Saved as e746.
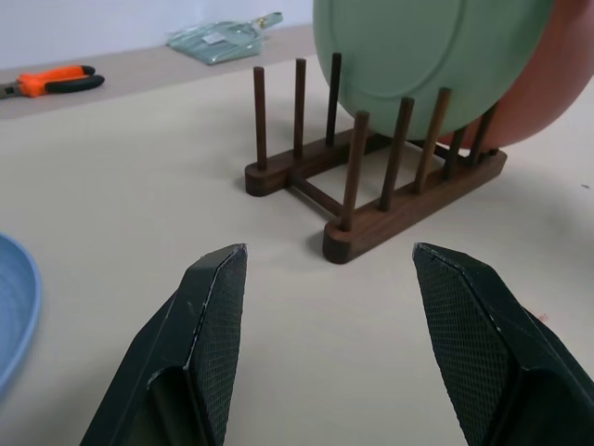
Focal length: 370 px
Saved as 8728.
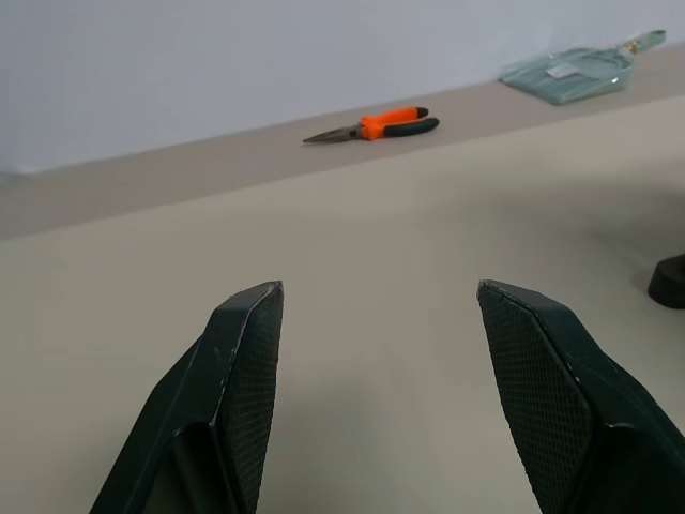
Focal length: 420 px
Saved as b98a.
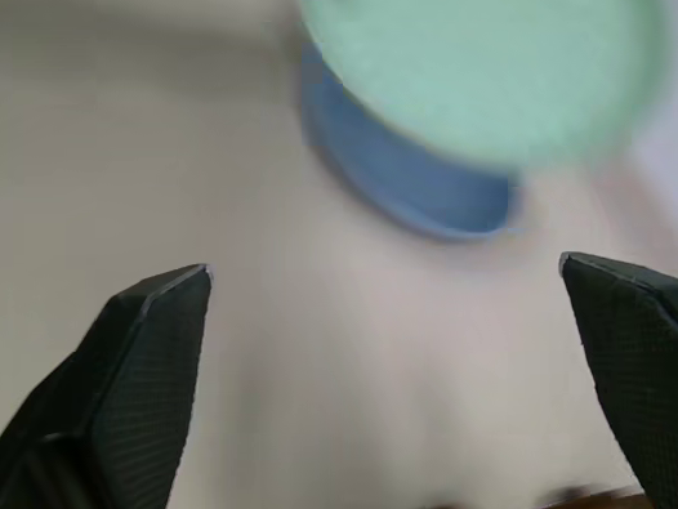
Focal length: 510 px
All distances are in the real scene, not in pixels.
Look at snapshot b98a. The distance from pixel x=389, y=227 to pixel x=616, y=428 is 24.0 centimeters.
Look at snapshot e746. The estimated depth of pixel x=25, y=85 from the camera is 43.0 centimeters.
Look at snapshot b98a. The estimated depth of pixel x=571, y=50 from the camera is 27.0 centimeters.
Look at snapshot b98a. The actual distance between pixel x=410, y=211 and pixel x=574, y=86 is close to 11.6 centimeters.
